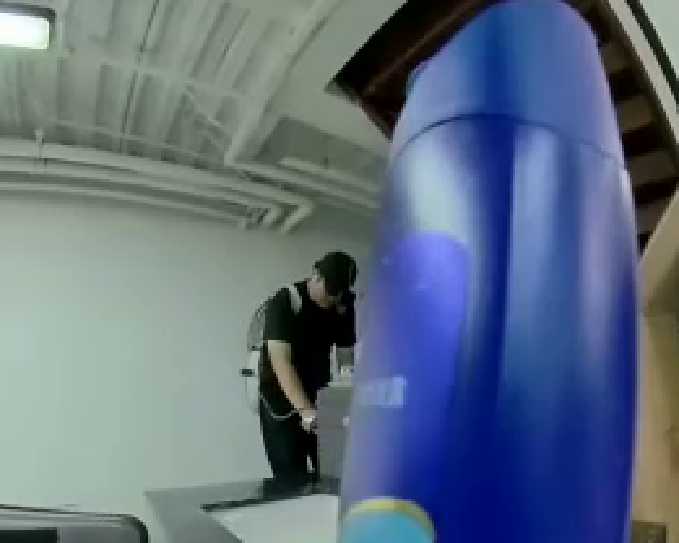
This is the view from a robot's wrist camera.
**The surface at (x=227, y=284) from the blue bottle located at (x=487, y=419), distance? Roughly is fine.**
~3.1 m.

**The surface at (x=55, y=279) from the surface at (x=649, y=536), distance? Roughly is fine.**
~3.1 m.

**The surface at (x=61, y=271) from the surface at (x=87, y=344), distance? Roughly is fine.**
~0.5 m.

